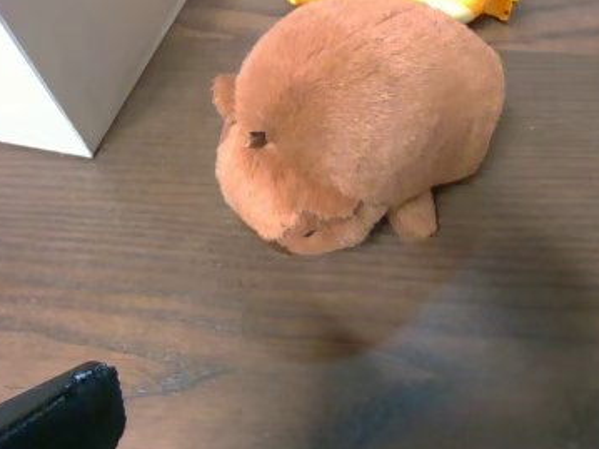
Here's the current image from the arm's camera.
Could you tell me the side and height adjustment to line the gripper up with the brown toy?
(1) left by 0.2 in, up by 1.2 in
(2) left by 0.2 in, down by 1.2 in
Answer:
(1) left by 0.2 in, up by 1.2 in
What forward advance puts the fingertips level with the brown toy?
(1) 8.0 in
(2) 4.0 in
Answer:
(2) 4.0 in
